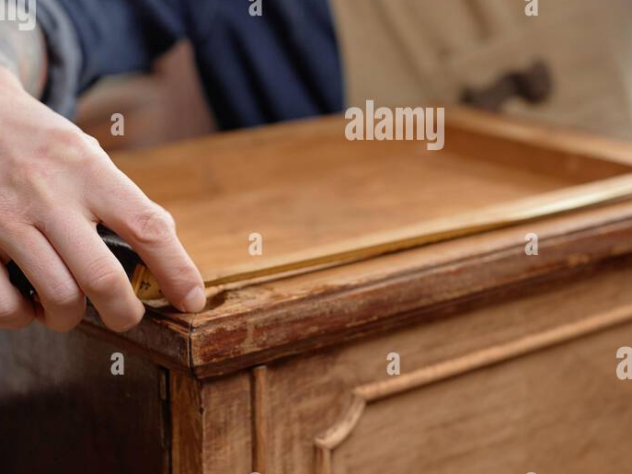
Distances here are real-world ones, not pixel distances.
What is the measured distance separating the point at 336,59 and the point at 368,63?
4 cm

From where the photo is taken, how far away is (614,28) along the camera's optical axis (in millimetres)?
1418

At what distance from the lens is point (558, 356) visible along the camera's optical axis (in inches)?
34.1

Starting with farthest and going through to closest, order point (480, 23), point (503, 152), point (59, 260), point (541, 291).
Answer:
point (480, 23), point (503, 152), point (541, 291), point (59, 260)

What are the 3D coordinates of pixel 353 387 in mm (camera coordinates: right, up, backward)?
(23, -92, -759)

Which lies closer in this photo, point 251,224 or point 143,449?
point 143,449

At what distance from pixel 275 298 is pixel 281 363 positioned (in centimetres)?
4

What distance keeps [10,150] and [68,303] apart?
0.29 feet

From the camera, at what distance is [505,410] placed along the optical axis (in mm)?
841

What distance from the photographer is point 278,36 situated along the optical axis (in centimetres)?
137

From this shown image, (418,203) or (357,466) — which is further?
(418,203)

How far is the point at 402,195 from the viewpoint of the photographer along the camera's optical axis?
3.21ft

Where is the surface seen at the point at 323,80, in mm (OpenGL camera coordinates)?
(8, 174, -1366)

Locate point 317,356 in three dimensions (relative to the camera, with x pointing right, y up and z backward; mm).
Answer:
(1, -71, -739)

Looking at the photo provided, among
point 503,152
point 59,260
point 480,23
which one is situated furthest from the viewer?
point 480,23

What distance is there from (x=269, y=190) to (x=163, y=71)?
821 millimetres

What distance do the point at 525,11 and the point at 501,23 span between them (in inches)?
1.5

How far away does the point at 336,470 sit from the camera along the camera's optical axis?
0.76 meters

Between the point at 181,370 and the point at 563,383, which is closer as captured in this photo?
the point at 181,370

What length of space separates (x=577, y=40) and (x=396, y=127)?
33cm

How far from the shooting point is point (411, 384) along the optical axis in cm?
78

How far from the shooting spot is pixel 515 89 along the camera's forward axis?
53.5 inches

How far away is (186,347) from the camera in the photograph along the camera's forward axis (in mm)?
667
